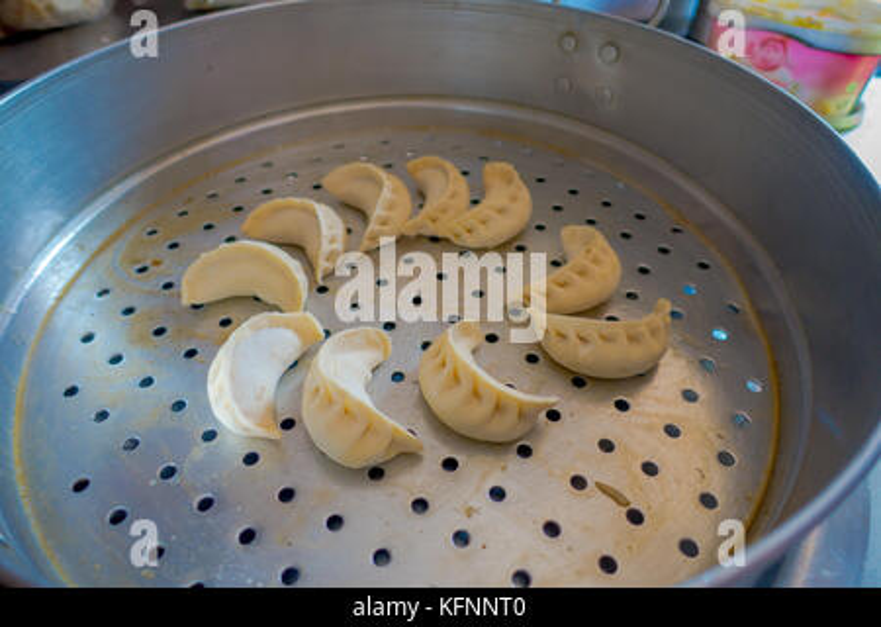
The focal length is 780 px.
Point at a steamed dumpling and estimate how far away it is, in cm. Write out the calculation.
Position in the image: (474, 390)
Endpoints: (429, 349), (523, 434)
Apparent size = √((523 - 429)² + (434 - 349)²) = 127 px
Real size ≈ 6.4 cm
Distance = focal length × real size / apparent size = 780 × 6.4 / 127 = 39.3 cm
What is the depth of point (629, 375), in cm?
42.1
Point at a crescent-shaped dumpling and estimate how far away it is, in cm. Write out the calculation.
Position in the image: (351, 402)
Endpoints: (337, 334), (365, 465)
Apparent size = √((365 - 337)² + (465 - 334)²) = 134 px
Real size ≈ 6.7 cm
Distance = focal length × real size / apparent size = 780 × 6.7 / 134 = 39.0 cm
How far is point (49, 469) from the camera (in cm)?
39.6
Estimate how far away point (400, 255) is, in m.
0.50
